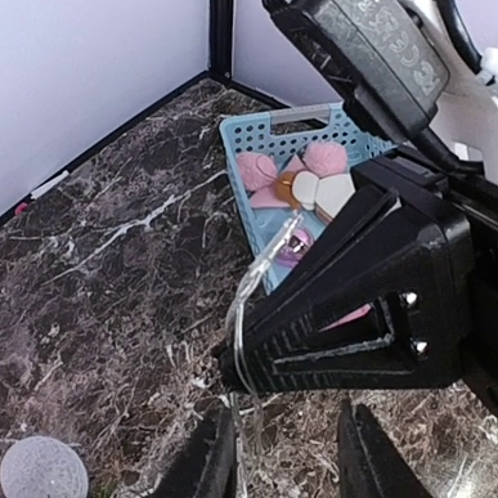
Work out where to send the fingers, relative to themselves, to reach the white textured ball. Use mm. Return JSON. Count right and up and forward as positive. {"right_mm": -129, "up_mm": -121, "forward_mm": 42}
